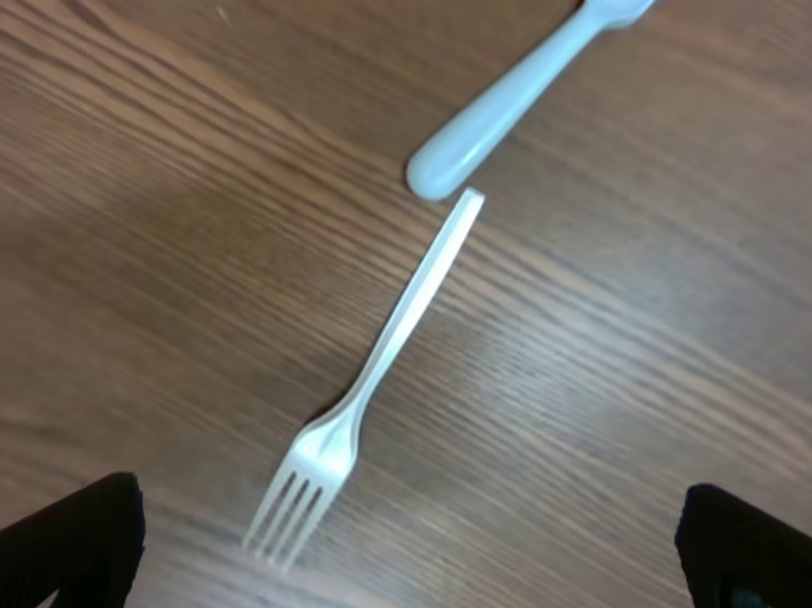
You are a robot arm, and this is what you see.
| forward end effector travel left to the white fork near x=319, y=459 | 106 mm |
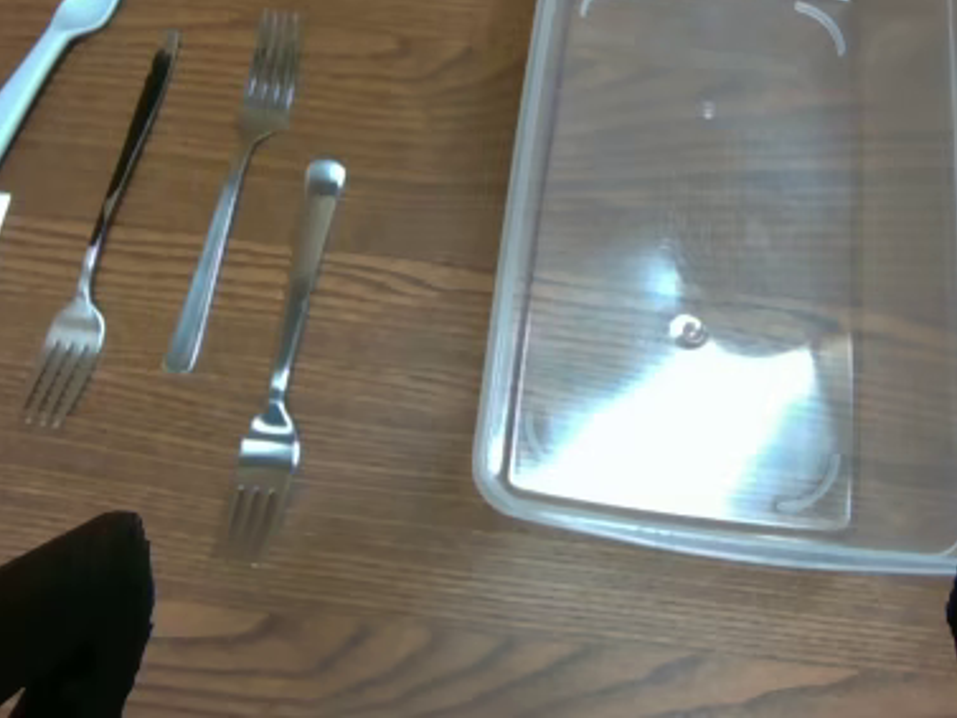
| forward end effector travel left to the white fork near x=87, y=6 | 363 mm |
